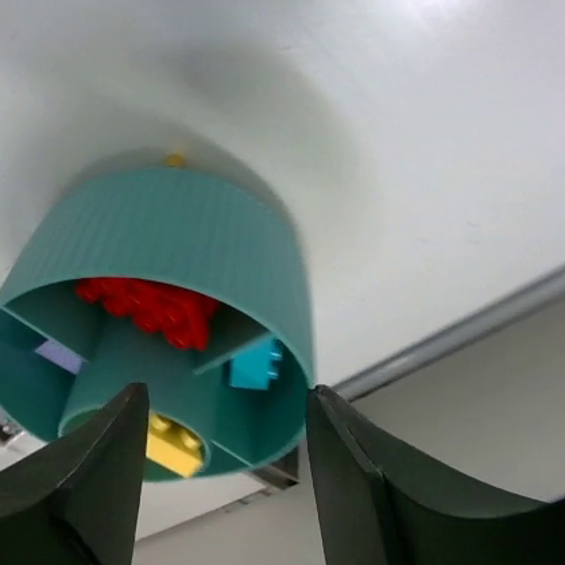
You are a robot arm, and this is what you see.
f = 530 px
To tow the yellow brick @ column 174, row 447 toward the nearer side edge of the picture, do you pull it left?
Yes

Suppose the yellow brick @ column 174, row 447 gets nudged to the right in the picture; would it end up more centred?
Yes

